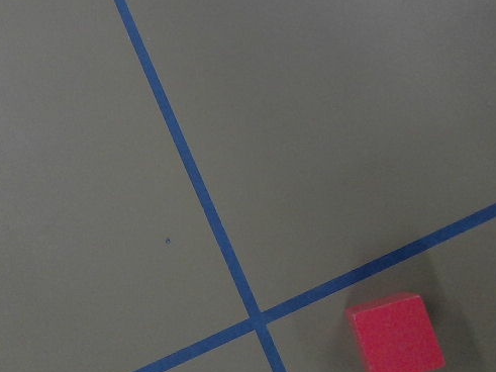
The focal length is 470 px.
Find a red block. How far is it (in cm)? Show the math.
Location: (393, 330)
Edges: (361, 350), (430, 324)
Size in pixels = √((430 - 361)² + (350 - 324)²) = 74 px
True size ≈ 5.2 cm
Distance from the camera = focal length · true size / size in pixels = 470 · 5.2 / 74 = 33.0 cm
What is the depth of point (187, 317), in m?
0.395
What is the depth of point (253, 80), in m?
0.438
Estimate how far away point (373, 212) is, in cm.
40.0
